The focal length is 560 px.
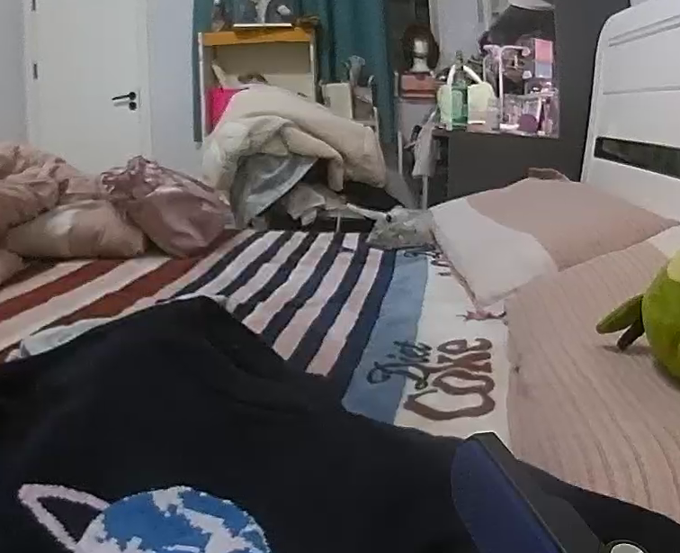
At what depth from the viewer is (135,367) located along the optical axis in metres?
0.446

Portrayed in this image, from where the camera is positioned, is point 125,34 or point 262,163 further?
point 125,34

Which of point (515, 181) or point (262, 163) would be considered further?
point (262, 163)

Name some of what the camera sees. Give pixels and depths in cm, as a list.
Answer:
- pink pillow [667,464]: 32.5 cm

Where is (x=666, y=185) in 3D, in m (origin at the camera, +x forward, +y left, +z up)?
(0.949, -0.656, 0.170)

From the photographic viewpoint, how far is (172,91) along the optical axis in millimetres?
3131

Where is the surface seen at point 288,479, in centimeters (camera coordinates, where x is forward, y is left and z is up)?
(40.8, 3.5, -15.7)

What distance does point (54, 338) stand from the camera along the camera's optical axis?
1.968ft

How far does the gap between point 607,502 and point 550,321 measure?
0.378 meters

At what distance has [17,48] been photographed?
121.63 inches

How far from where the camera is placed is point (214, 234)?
1.257 metres

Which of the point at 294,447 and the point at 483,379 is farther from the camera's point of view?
the point at 483,379

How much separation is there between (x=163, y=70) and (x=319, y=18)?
40.34 inches

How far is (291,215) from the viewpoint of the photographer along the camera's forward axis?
2.040 metres

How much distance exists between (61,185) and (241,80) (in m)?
1.974

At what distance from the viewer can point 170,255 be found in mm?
1214

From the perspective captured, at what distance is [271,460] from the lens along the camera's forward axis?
1.382 ft

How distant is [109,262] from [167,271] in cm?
15.4
